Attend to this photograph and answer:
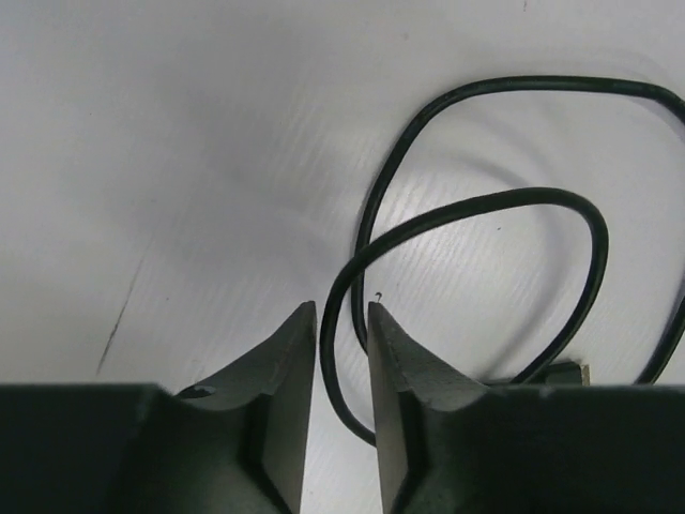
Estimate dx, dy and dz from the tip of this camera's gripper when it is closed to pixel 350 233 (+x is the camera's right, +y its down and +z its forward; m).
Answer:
(0.004, -0.030, 0.031)

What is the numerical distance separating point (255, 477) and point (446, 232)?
14.3 cm

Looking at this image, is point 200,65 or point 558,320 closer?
point 200,65

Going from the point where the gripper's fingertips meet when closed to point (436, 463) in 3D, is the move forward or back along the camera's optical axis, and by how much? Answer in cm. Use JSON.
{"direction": "back", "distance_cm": 9.5}

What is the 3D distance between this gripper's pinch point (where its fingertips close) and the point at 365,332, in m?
0.04

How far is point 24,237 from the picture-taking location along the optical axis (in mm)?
167

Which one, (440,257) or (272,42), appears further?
(440,257)

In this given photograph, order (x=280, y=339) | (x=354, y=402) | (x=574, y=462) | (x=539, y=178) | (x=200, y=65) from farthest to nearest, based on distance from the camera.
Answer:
(x=354, y=402) → (x=539, y=178) → (x=200, y=65) → (x=280, y=339) → (x=574, y=462)

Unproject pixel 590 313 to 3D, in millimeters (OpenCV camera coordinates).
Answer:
(119, 24, 202)

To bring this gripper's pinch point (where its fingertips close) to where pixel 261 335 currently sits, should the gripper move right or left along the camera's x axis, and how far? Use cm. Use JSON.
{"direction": "left", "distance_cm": 3.6}

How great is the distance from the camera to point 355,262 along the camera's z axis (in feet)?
0.59

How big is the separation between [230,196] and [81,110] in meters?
0.06

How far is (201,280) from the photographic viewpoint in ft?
0.59

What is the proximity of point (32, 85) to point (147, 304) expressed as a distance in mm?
93

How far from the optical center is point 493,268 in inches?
7.53

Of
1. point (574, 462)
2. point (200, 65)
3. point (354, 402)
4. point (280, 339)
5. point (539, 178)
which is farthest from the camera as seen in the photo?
point (354, 402)

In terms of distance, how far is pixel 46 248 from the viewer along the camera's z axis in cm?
16.9

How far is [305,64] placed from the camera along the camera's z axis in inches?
6.34

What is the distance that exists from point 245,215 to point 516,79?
12.2 cm

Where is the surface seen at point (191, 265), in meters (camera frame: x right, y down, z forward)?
(-0.065, 0.001, 0.177)

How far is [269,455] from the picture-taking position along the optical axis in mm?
66

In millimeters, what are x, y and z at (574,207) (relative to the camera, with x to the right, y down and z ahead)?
(102, -25, 186)

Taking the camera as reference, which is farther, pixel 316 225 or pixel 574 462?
pixel 316 225

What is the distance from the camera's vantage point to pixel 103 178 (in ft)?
0.54

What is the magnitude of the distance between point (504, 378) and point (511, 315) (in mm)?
34

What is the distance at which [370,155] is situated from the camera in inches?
6.79

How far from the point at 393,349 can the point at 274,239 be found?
0.09 meters
